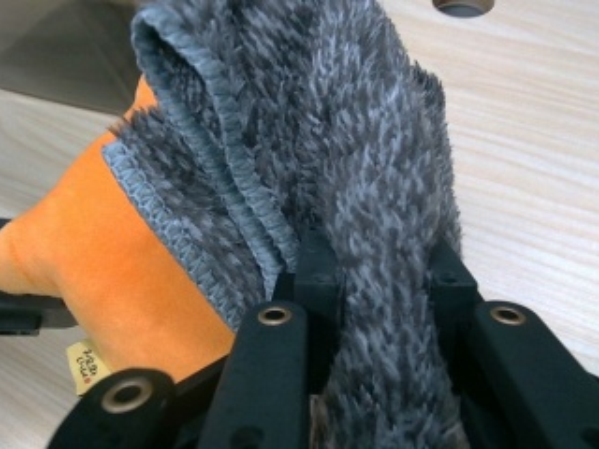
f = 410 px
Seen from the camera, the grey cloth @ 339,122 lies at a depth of 3 inches.
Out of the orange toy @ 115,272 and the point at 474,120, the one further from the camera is the point at 474,120.
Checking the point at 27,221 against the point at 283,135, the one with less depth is the point at 283,135.
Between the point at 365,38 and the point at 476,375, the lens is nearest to the point at 476,375.
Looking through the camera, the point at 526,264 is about 8 inches away.
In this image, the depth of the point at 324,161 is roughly 4 inches.
